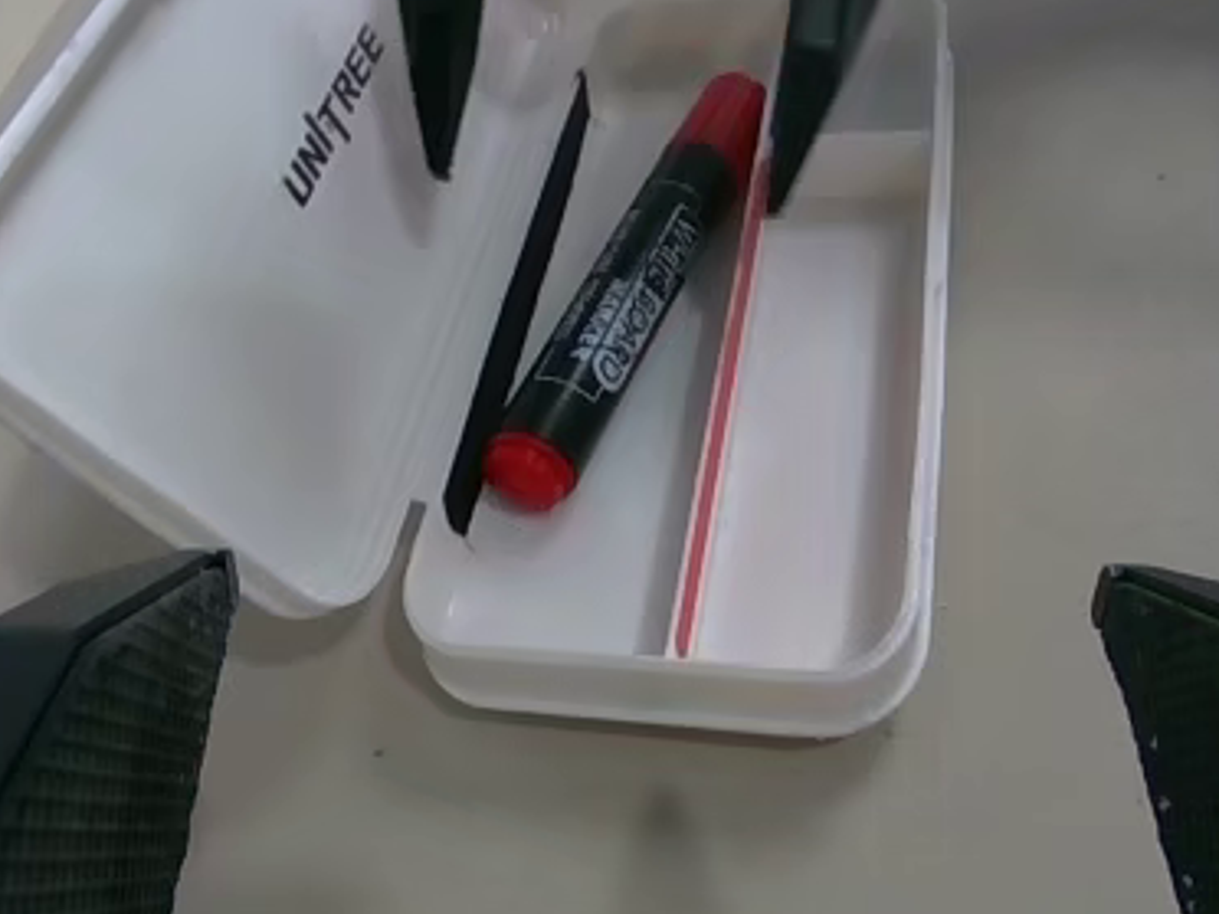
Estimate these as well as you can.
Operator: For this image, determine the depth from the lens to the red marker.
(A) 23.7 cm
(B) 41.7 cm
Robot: A
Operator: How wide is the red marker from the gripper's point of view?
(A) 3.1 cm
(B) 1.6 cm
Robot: B
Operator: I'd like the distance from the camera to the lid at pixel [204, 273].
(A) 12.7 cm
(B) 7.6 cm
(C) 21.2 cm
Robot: C
